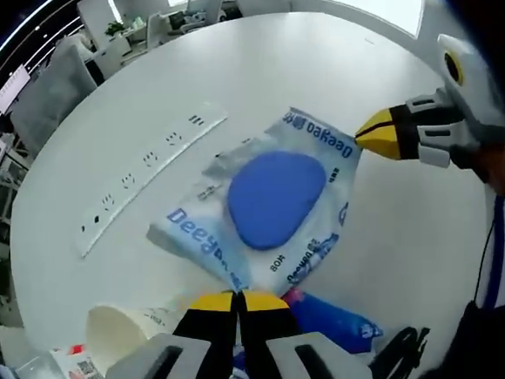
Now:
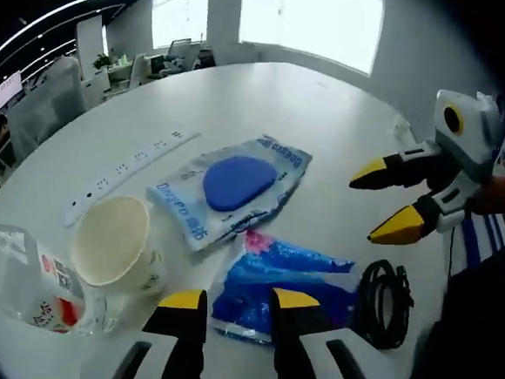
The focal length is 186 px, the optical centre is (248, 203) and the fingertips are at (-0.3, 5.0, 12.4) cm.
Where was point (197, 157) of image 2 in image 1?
[213, 161]
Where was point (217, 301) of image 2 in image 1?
[242, 357]
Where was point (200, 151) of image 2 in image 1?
[217, 150]
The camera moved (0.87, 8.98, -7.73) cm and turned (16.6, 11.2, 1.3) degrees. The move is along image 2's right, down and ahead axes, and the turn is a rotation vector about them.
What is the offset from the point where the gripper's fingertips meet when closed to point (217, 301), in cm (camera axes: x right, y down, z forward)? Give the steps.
In image 1: (242, 357)
Lens distortion: too large to triangulate
Depth ≈ 15.2 cm
Right of the camera ≈ -2.9 cm
Down from the camera ≈ 9.1 cm
From the fingertips = (right, down, depth) - fingertips = (-2.9, 9.1, 15.2) - (-0.3, 5.0, 12.4) = (-2.6, 4.1, 2.8) cm
Between the fingers? no
